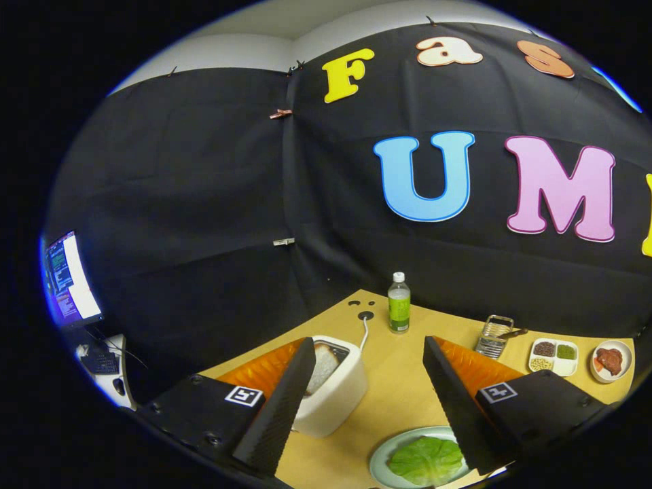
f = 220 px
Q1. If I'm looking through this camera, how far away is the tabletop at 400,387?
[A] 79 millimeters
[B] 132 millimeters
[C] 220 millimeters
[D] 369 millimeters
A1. D

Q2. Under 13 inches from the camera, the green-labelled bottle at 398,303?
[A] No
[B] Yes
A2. A

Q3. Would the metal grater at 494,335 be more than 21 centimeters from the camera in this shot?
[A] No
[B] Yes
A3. B

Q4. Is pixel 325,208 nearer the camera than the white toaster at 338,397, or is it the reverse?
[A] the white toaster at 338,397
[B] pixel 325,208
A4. A

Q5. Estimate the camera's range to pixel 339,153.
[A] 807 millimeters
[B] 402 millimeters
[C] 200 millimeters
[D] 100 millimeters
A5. A

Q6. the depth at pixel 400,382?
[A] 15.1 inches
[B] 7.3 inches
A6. A

